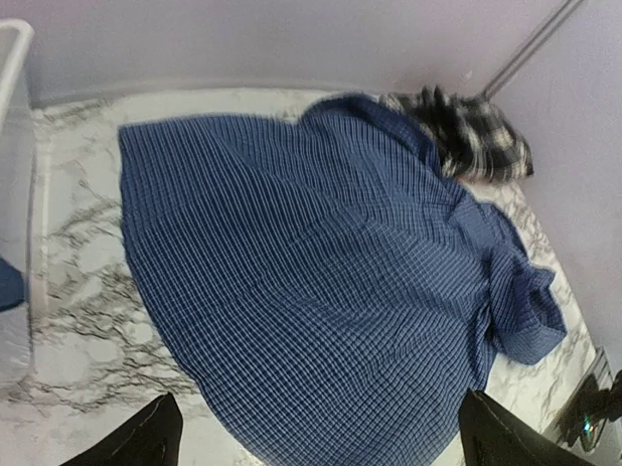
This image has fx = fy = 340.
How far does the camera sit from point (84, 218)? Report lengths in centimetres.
32.1 cm
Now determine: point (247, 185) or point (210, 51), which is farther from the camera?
point (210, 51)
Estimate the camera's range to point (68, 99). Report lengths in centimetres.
38.4 cm
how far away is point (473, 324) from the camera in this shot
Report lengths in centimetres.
42.9 cm
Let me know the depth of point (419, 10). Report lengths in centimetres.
49.1 cm
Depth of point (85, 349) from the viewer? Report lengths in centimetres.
26.4 cm
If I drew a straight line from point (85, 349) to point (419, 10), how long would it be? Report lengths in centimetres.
68.6 cm
